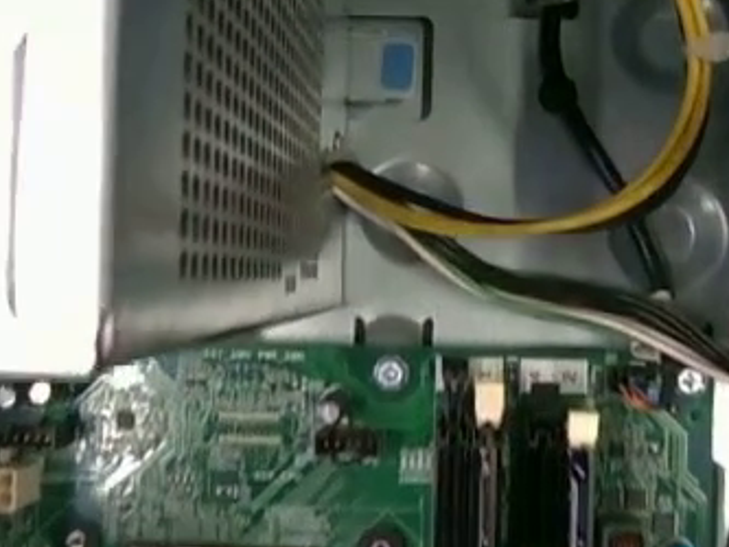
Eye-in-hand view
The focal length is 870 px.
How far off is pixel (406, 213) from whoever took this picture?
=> 19.1 cm.
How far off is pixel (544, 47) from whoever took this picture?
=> 21.9 cm.
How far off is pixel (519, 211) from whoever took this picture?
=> 22.0 cm.
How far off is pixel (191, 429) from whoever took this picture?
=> 21.8 cm.
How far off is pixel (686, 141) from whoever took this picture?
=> 15.3 cm.
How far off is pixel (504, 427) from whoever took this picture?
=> 20.4 cm.
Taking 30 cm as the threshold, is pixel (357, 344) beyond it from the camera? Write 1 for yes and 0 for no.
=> 0
